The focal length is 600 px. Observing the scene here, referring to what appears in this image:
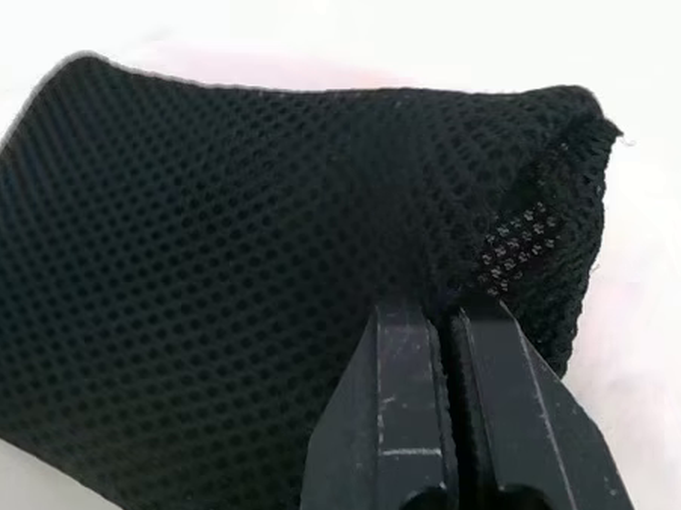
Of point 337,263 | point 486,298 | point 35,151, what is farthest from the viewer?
point 35,151

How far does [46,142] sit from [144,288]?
0.184ft

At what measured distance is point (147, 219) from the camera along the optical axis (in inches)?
5.30

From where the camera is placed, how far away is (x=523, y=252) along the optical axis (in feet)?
0.306

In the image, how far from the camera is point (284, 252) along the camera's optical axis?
11.9 cm

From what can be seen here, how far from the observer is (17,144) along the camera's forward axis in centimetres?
15.8

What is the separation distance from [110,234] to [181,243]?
0.062 feet

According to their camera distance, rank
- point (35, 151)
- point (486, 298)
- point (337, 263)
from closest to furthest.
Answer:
point (486, 298) < point (337, 263) < point (35, 151)

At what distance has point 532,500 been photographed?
0.183 feet

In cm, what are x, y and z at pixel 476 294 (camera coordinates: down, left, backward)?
(0.6, -2.0, -8.6)

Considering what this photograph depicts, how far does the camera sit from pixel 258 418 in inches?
4.26

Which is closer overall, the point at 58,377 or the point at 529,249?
the point at 529,249

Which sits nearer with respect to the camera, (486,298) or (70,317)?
(486,298)

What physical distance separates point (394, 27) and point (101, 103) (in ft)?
0.275

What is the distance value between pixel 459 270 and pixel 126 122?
100 millimetres

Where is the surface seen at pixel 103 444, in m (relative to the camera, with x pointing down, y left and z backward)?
(0.037, 0.046, -0.118)

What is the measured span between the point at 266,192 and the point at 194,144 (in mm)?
26

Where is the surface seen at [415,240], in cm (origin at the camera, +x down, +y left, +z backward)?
(-0.2, -1.2, -9.6)

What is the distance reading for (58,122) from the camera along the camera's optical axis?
15.6 cm

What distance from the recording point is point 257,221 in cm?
12.5

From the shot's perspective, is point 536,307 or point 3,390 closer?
point 536,307

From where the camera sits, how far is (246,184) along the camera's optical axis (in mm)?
130
